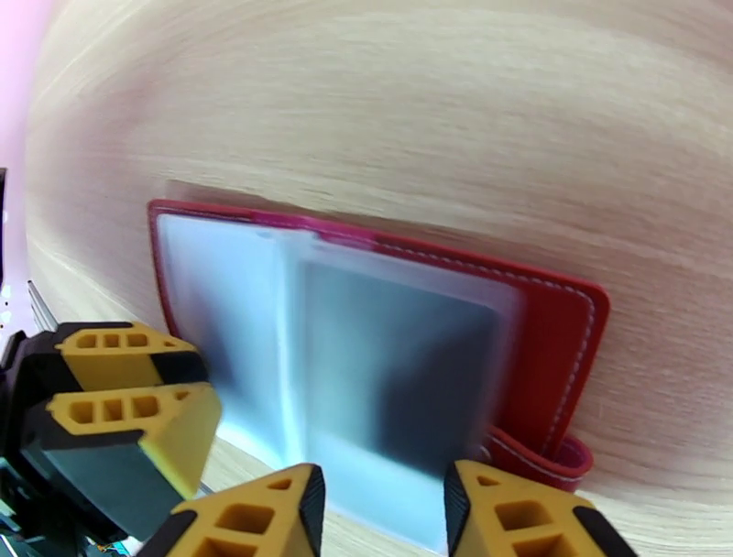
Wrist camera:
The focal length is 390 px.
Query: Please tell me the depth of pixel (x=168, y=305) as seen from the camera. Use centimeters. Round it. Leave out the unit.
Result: 15
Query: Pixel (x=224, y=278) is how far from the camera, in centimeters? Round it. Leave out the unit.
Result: 13
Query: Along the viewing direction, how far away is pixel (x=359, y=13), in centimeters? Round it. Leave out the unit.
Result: 8
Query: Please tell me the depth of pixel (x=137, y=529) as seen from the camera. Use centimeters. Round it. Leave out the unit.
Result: 9
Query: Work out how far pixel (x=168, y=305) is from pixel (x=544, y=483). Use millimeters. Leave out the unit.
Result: 156
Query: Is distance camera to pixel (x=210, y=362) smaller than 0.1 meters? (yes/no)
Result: No
